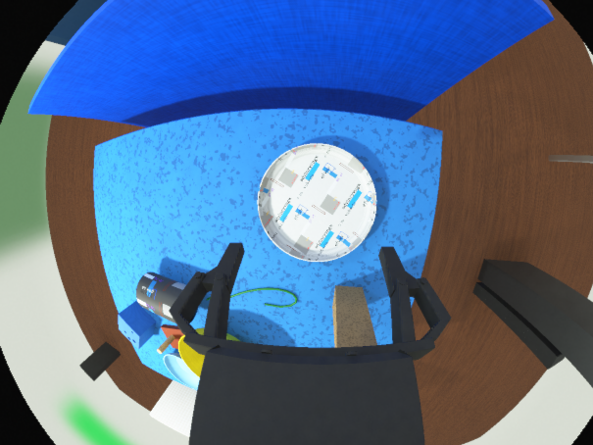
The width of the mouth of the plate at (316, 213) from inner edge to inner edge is 15.2 cm.
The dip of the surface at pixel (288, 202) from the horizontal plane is 0°.
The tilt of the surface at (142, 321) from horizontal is 90°.
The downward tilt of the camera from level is 76°.
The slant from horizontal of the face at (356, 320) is 90°.
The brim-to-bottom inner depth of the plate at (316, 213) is 1.4 cm.
